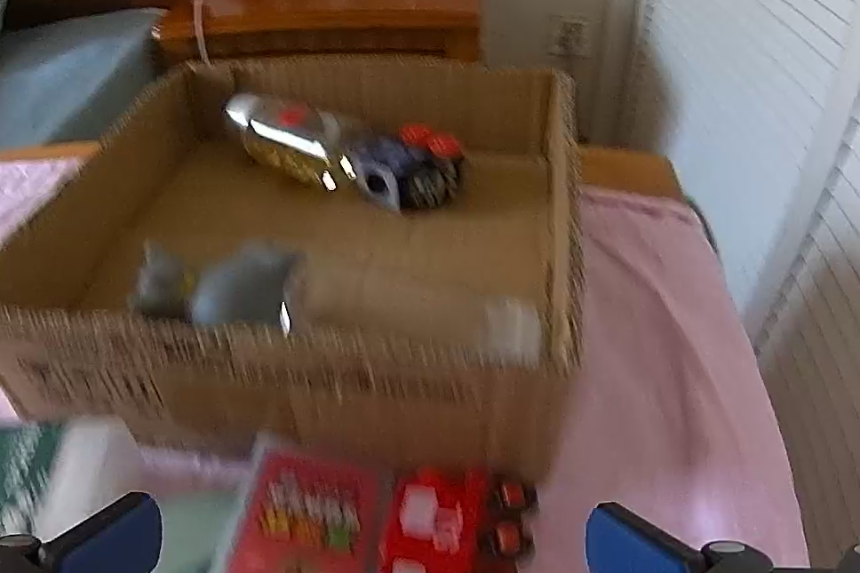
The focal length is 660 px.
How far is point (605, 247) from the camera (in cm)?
35.4
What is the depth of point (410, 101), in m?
0.389
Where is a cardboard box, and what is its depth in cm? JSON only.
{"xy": [69, 291], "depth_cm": 31.8}
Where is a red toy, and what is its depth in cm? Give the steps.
Pixel: (454, 545)
Opposite edges: (383, 536), (531, 545)
Span in pixels = √((531 − 383)² + (545 − 536)²) = 148 px
Physical span ≈ 4.9 cm
Depth = focal length × physical span ÷ span in pixels = 660 × 4.9 ÷ 148 = 21.9 cm
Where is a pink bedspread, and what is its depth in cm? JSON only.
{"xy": [672, 432], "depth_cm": 26.9}
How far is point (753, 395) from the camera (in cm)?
28.1
